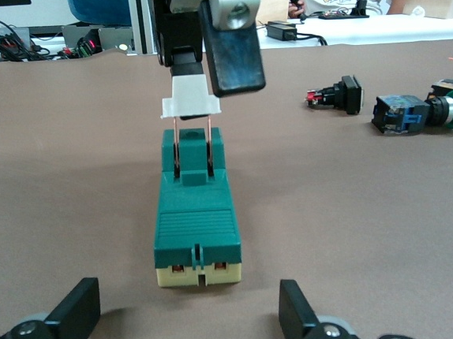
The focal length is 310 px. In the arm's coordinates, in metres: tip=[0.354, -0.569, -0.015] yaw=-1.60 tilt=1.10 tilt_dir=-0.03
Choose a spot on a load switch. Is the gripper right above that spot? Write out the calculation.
Load switch: at (196, 217)
Spot straight below the gripper: (189, 296)
Gap right in the image ≈ 0.004 m
Gap up in the image ≈ 0.023 m
Image right, in the arm's axes = (cos(yaw), sin(yaw)) = (cos(-1.60), sin(-1.60)) = (-0.029, -1.000)
Image up, in the arm's axes = (-sin(yaw), cos(yaw)) = (1.000, -0.029)
Move = gap right × image right + gap up × image up = 0.004 × (-0.029, -1.000) + 0.023 × (1.000, -0.029) = (0.023, -0.005) m
Goal = tip + move = (0.354, -0.569) + (0.023, -0.005) = (0.377, -0.574) m
Length of the move = √(0.023² + (-0.005)²) = 0.024 m
Lined up (within 0.02 m)? 0.024 ≥ 0.02, so no
